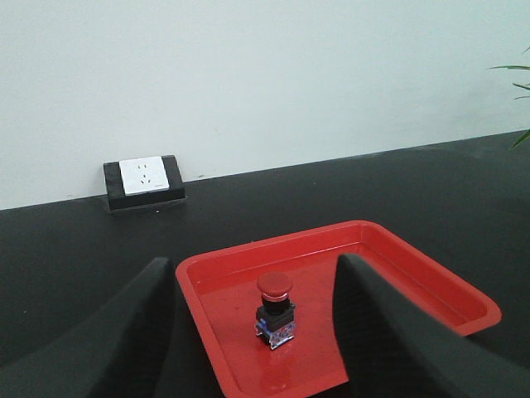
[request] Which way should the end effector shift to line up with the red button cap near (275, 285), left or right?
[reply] Hmm, right.
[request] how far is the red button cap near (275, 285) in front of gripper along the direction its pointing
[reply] Looks like 26 cm.
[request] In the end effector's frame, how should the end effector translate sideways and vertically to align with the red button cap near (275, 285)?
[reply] The gripper should go 2 cm right and 19 cm down.
